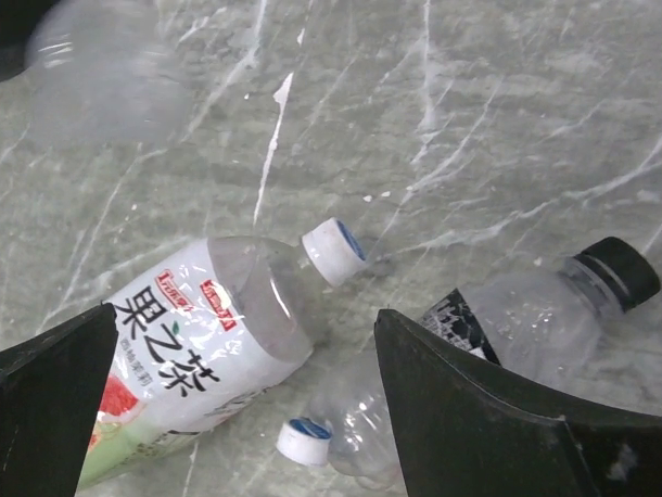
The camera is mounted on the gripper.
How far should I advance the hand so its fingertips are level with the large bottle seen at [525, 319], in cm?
roughly 2.3 centimetres
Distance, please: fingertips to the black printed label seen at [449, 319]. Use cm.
roughly 10.6 centimetres
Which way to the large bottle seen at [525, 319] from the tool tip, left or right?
right
